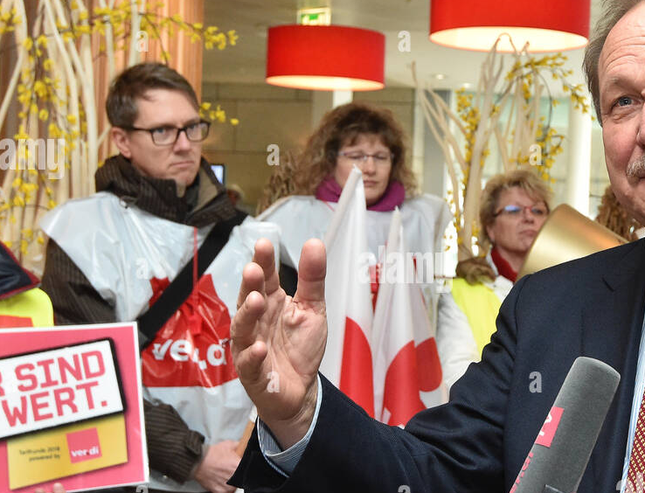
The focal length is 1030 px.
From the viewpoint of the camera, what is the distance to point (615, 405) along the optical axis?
121 centimetres

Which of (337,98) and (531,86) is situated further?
(337,98)

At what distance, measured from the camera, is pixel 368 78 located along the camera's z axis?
22.3 feet

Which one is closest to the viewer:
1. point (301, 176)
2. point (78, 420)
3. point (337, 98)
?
point (78, 420)

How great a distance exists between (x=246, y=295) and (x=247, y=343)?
53mm

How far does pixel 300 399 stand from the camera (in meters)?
1.07

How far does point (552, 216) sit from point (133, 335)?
1069 millimetres

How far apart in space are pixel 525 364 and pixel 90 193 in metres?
2.27

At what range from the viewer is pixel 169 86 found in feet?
8.68

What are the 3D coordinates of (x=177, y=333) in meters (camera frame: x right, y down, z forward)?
(-0.34, 0.20, 2.42)

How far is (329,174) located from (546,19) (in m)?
1.71

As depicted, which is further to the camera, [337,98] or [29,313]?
[337,98]

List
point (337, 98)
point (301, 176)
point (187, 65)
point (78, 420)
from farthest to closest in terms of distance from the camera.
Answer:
point (337, 98) → point (187, 65) → point (301, 176) → point (78, 420)

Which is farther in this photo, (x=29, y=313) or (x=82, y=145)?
(x=82, y=145)

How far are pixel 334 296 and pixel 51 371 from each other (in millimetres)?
759

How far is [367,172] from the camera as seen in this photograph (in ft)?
10.2

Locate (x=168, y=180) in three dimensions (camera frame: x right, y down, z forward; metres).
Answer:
(-0.37, -0.16, 2.56)

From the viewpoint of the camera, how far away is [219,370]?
8.11 feet

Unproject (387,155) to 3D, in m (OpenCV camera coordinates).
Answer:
(0.20, -0.28, 3.18)

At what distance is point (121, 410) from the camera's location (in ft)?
7.02

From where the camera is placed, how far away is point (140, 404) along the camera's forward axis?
2156 mm

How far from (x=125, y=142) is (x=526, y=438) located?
5.40 feet

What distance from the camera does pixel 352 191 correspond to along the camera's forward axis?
2631 mm
